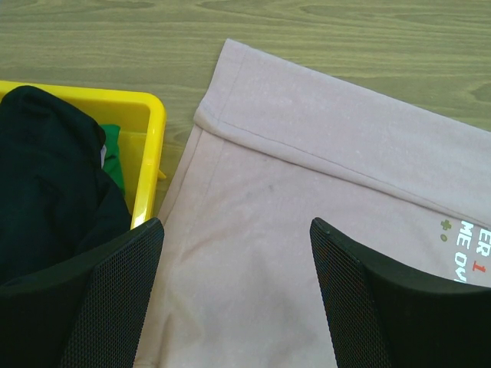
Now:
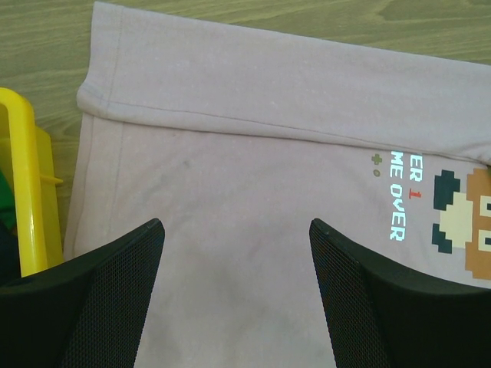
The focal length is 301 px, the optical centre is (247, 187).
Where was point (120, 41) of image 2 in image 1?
[238, 72]
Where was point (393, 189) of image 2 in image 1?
[457, 257]
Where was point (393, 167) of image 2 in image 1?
[461, 236]
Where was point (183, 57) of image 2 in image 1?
[288, 96]
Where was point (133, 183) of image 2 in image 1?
[222, 193]
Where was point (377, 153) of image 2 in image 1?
[447, 219]
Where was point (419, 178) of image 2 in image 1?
[486, 253]
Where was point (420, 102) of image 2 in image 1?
out of view
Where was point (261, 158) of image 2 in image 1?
[338, 198]
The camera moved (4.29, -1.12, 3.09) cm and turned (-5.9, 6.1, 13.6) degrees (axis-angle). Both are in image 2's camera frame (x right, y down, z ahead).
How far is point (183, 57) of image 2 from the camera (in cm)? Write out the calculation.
In image 1: (288, 96)
Lens distortion: small
Corrected for the turn = (288, 96) rotated by (5.9, -6.1, -13.6) degrees = (230, 58)
Parallax in x = 230 - 183 = 47 px
Pixels from centre = 230 - 247 = -17 px
Depth = (focal length * move right - pixels from centre * move ahead) / parallax = (301 * 4.29 - (-17) * 3.09) / 47 = (1291.29 - (-52.53)) / 47 = 1343.82 / 47 = 28.6 cm
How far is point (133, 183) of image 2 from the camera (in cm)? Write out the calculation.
In image 1: (222, 193)
Lens distortion: small
Corrected for the turn = (222, 193) rotated by (5.9, -6.1, -13.6) degrees = (188, 172)
Parallax in x = 188 - 133 = 55 px
Pixels from centre = 188 - 247 = -59 px
Depth = (focal length * move right - pixels from centre * move ahead) / parallax = (301 * 4.29 - (-59) * 3.09) / 55 = (1291.29 - (-182.31)) / 55 = 1473.6 / 55 = 26.8 cm
